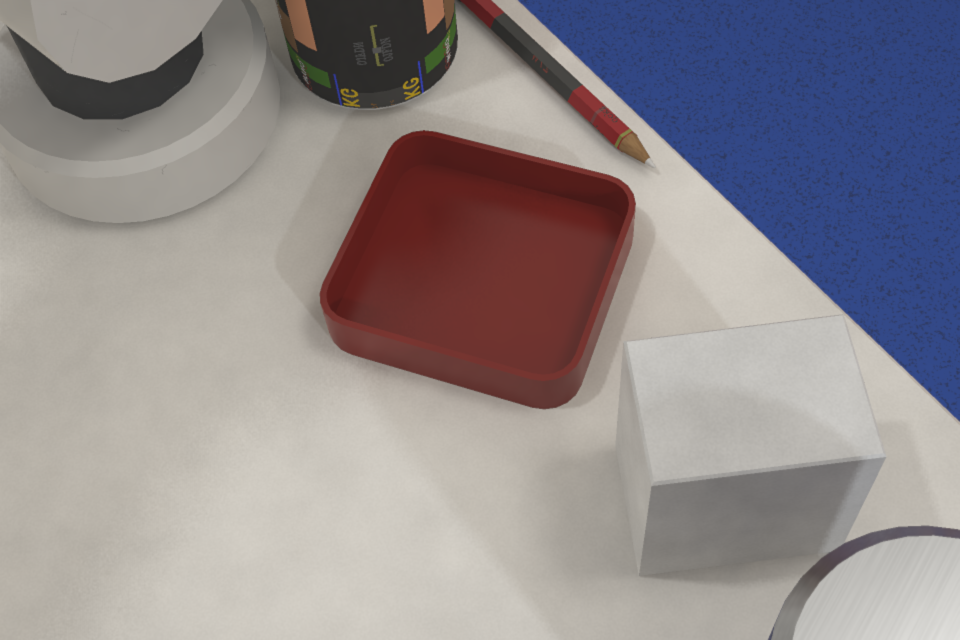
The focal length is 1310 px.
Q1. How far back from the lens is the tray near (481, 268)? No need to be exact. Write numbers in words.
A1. Forty-six centimetres.

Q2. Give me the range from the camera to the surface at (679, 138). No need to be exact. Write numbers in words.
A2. One hundred thirty centimetres.

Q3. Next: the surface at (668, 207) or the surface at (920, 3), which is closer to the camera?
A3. The surface at (668, 207).

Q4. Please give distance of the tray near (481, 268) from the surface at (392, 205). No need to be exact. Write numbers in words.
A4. Four centimetres.

